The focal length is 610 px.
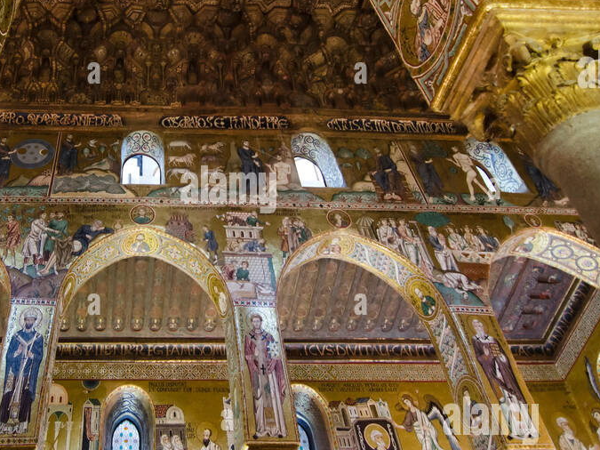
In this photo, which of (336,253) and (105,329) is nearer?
(336,253)

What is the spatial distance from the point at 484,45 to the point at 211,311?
7214 mm

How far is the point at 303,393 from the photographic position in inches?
428

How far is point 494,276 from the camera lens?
11105mm

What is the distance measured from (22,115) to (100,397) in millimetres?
4717

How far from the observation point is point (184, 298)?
1024 cm

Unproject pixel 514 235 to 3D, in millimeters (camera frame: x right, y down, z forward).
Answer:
(2936, 148, 8942)

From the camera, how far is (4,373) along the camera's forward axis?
20.3 ft

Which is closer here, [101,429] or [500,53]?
[500,53]

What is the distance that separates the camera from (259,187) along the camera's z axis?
8.73m

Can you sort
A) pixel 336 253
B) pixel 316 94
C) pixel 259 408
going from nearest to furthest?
1. pixel 259 408
2. pixel 336 253
3. pixel 316 94

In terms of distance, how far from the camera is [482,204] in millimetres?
9252

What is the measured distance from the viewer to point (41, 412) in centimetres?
608

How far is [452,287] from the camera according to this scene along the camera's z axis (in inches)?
320

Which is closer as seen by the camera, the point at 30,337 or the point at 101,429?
the point at 30,337

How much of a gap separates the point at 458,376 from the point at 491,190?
10.4 ft

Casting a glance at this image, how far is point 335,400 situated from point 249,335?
14.6 ft

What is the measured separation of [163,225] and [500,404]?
4.57m

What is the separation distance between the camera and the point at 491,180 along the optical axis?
31.9 feet

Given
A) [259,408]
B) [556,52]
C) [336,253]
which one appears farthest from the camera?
[336,253]

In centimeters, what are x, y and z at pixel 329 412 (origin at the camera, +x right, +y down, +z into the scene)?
(48, 324, 1068)

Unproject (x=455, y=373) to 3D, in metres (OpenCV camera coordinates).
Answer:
(1.83, 1.78, 7.58)

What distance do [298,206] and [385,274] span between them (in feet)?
5.01
